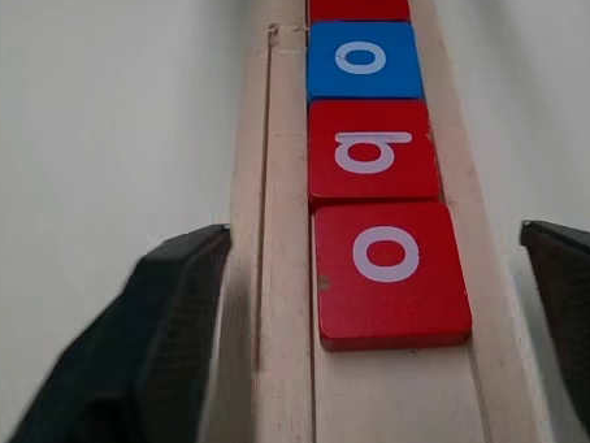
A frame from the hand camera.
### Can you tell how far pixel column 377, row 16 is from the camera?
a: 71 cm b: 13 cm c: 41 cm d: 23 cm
b

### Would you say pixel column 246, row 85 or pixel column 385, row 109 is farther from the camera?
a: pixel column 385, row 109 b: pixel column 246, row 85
b

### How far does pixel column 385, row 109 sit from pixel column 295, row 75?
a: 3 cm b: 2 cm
a

